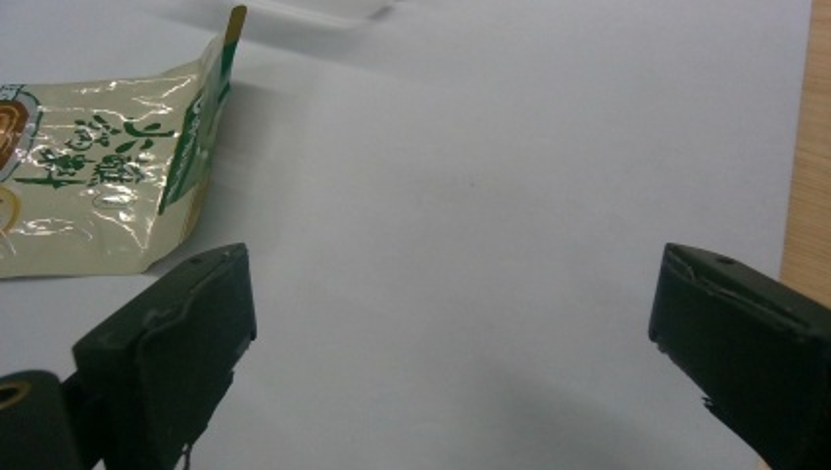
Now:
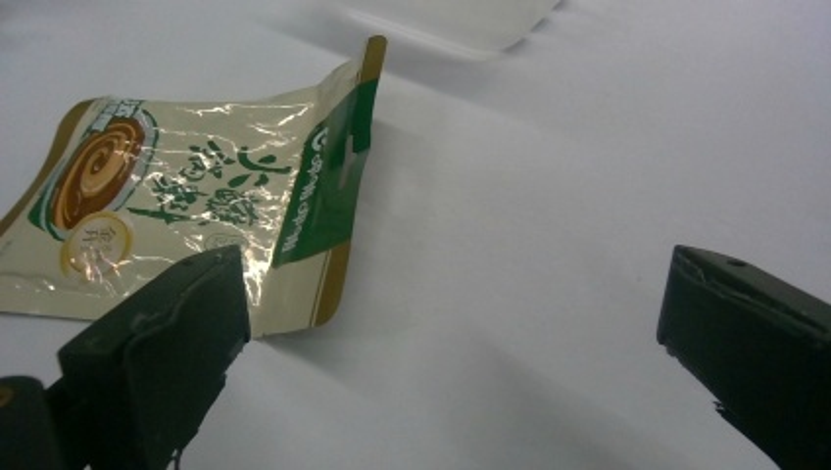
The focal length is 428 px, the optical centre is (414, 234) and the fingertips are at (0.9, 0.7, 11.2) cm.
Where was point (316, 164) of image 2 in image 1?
[196, 124]
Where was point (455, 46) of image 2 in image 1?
[325, 17]
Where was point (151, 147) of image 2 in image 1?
[35, 124]
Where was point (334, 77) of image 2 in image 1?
[208, 50]
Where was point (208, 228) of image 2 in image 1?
[96, 188]
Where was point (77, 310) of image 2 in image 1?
out of view
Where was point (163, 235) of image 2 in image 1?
[52, 199]
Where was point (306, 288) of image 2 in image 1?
[179, 217]
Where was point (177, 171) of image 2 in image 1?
[63, 143]
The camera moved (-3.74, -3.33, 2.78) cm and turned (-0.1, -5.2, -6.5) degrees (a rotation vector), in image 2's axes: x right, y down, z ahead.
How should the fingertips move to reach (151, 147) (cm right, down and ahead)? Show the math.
Match in image 1: (35, 124)
Lens distortion: small
With the camera's turn undone = (35, 124) rotated by (0.1, 5.2, 6.5) degrees = (113, 94)
Parallax in y = 94 − 147 = -53 px
Pixels from centre = 94 − 234 = -140 px
Depth = (focal length × move down − pixels from centre × move ahead) ÷ parallax = (428 × (-3.33) − (-140) × 2.78) ÷ (-53) = (-1425.24 − (-389.2)) ÷ (-53) = -1036.04 ÷ (-53) = 19.5 cm
Right of the camera ≈ -12.1 cm
Down from the camera ≈ -4.0 cm
From the fingertips = (right, down, depth) − fingertips = (-12.1, -4.0, 19.5) − (0.9, 0.7, 11.2) = (-13.0, -4.7, 8.3) cm
Between the fingers? no
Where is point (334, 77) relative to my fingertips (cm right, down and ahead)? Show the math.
Match in image 1: (208, 50)
Lens distortion: small
With the camera's turn undone = (208, 50) rotated by (0.1, 5.2, 6.5) degrees = (275, 37)
Parallax in x = 275 − 334 = -59 px
Pixels from centre = 275 − 414 = -139 px
Depth = (focal length × move right − pixels from centre × move ahead) ÷ parallax = (428 × (-3.74) − (-139) × 2.78) ÷ (-59) = (-1600.72 − (-386.42)) ÷ (-59) = -1214.3 ÷ (-59) = 20.6 cm
Right of the camera = (x − centre x) × depth ÷ focal length = (334 − 414) × 20.6 ÷ 428 = -3.9 cm
Down from the camera = (y − centre y) × depth ÷ focal length = (77 − 234) × 20.6 ÷ 428 = -7.6 cm
From the fingertips = (right, down, depth) − fingertips = (-3.9, -7.6, 20.6) − (0.9, 0.7, 11.2) = (-4.8, -8.3, 9.4) cm
Between the fingers? no
